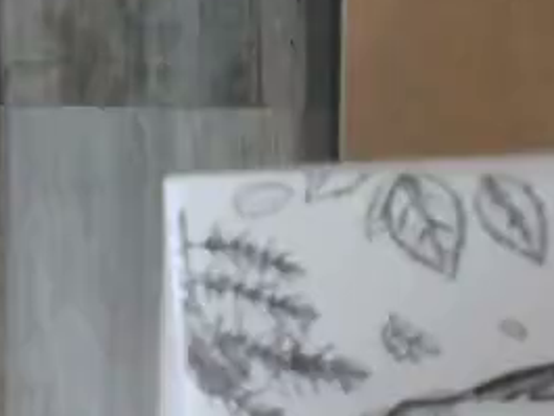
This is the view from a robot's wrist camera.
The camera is 0.337 metres above the table.
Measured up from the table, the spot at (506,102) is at 0.000 metres.
